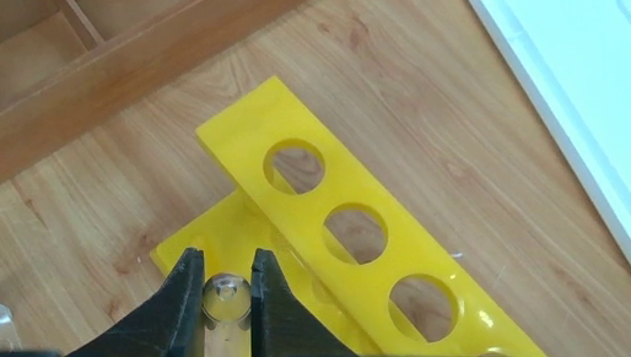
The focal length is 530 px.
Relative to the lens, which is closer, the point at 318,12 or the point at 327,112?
the point at 327,112

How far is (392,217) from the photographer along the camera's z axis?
0.182 metres

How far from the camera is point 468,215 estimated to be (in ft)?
0.930

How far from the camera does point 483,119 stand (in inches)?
12.15

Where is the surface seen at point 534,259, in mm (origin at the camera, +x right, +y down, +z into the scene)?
(109, 41, 277)

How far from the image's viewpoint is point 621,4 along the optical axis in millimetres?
346

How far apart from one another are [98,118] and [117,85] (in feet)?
0.077

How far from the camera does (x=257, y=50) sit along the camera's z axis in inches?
12.48

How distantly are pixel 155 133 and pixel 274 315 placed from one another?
218 mm

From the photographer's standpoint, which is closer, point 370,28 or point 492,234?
point 492,234

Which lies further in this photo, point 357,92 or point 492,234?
point 357,92

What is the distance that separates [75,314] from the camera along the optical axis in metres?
0.245

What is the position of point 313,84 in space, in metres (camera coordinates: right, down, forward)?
(-0.002, -0.055, 0.310)

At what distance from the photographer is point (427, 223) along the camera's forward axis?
0.280m

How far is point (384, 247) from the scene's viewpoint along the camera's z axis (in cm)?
18.0

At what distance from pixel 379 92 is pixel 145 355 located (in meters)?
0.257

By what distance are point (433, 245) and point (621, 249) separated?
0.148m
